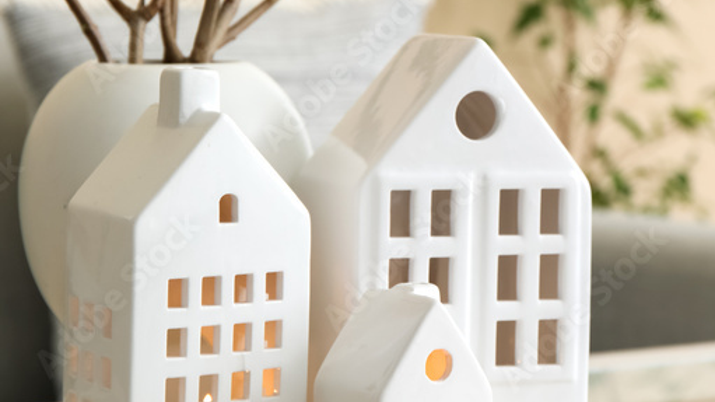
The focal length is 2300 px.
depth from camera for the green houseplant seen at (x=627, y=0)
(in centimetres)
about 232.6 cm
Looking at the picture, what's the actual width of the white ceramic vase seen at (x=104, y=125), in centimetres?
about 12.1 cm
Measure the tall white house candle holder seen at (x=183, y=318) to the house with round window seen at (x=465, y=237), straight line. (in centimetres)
about 13.5 cm
